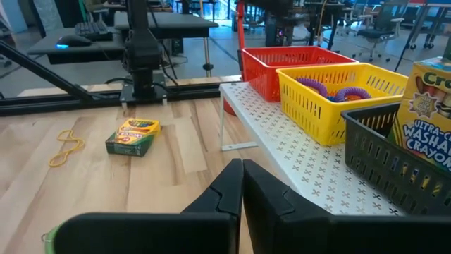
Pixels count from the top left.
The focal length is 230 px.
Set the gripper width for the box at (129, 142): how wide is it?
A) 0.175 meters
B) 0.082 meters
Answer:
B)
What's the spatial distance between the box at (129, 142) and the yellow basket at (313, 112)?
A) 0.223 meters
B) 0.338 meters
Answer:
B)
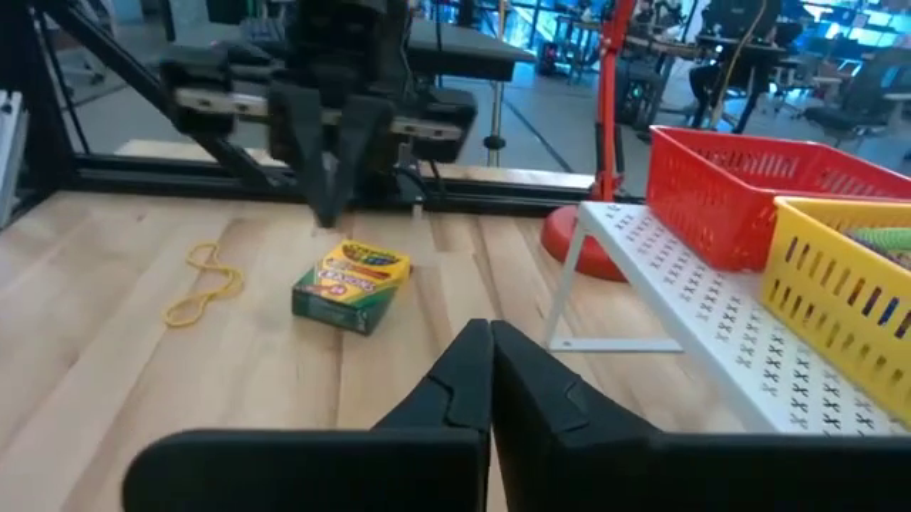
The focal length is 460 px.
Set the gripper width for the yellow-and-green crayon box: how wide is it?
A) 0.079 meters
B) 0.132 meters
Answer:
A)
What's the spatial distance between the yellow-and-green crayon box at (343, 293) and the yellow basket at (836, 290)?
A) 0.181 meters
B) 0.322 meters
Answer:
B)
